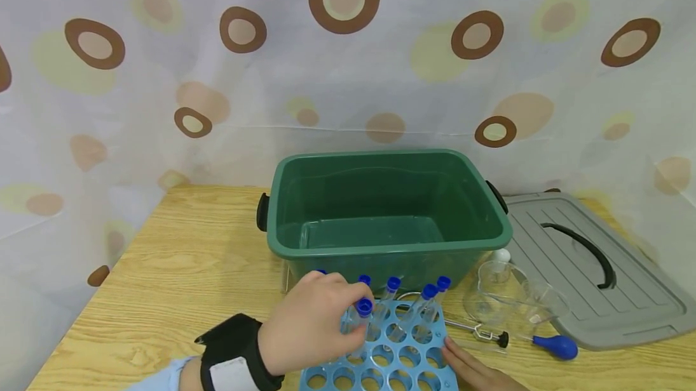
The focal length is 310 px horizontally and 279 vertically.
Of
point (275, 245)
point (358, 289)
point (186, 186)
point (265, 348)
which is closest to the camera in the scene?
point (265, 348)

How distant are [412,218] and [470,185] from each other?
0.176 metres

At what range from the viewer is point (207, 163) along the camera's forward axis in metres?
0.685

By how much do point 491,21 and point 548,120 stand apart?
0.234 metres

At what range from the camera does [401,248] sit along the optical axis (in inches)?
15.98

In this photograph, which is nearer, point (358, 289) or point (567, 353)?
point (358, 289)

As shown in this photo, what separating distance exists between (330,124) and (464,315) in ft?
1.426

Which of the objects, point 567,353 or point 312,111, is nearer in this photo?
point 567,353

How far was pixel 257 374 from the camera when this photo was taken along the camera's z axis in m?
0.251

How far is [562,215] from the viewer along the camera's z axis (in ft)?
2.210

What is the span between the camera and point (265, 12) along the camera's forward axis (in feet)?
1.494

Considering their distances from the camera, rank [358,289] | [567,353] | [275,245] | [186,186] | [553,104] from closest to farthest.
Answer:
[358,289] < [275,245] < [567,353] < [553,104] < [186,186]

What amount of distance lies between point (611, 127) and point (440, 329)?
20.41 inches

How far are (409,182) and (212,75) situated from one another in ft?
1.352

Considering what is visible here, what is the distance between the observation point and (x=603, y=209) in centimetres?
68.8

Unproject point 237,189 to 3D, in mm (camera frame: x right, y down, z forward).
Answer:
(-264, -17, 739)

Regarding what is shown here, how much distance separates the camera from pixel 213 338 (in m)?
0.276

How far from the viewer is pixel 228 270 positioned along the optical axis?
576 millimetres

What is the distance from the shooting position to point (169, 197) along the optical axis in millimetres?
710

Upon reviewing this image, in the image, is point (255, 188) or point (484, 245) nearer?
point (484, 245)

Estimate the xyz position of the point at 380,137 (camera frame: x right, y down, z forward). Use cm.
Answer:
(6.4, -12.8, 62.2)

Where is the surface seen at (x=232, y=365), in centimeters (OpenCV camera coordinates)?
(-9.3, 15.2, 25.2)

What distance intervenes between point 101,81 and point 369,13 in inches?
16.47
